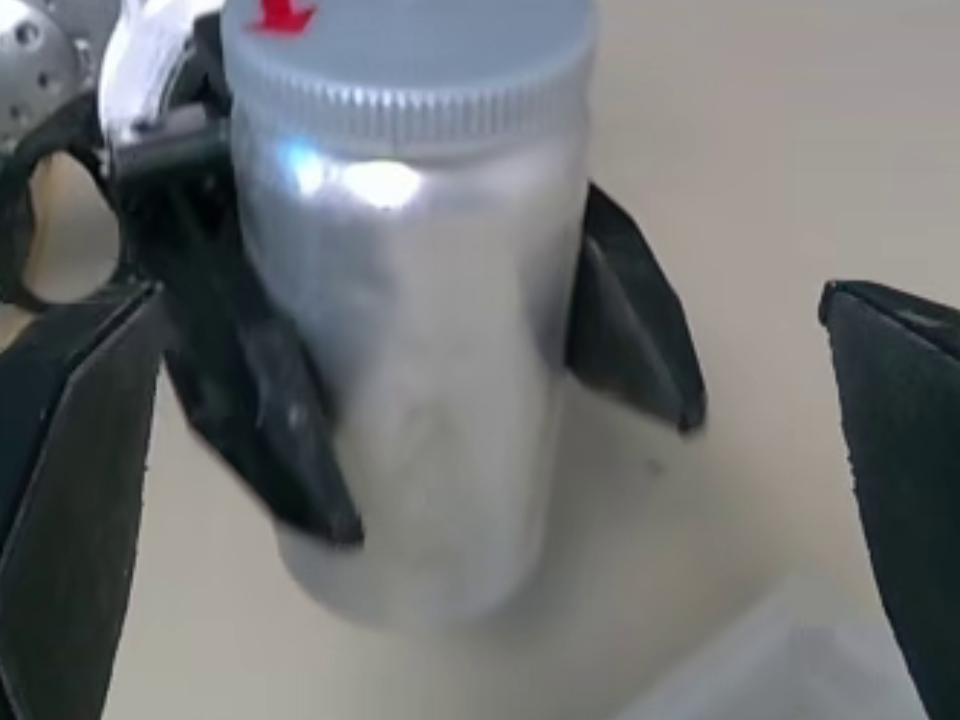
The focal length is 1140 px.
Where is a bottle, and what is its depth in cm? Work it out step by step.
Pixel: (420, 345)
Edge pixels: (255, 273), (573, 273)
Size in pixels = 573 - 255 = 318 px
Real size ≈ 4.9 cm
Distance from the camera = focal length · real size / size in pixels = 1140 · 4.9 / 318 = 17.6 cm
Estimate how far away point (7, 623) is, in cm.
8.0
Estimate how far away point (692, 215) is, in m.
0.461
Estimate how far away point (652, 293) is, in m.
0.185
